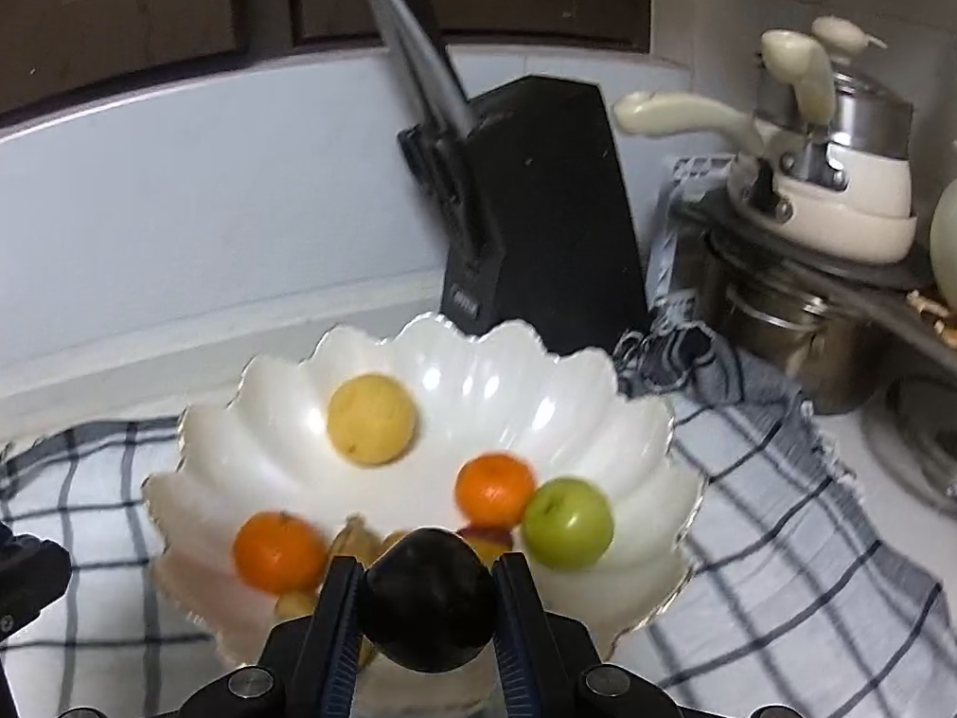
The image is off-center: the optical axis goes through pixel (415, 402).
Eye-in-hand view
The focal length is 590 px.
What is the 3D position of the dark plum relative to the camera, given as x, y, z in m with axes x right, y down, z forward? (0.001, 0.034, 0.107)
